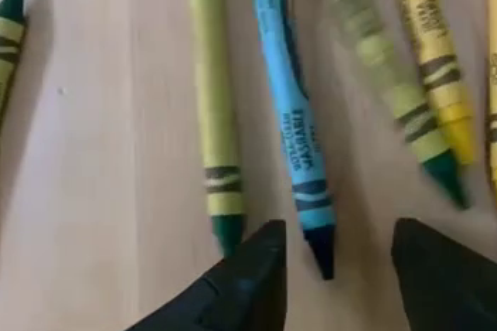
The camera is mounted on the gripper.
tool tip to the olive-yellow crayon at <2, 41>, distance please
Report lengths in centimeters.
10.4cm.

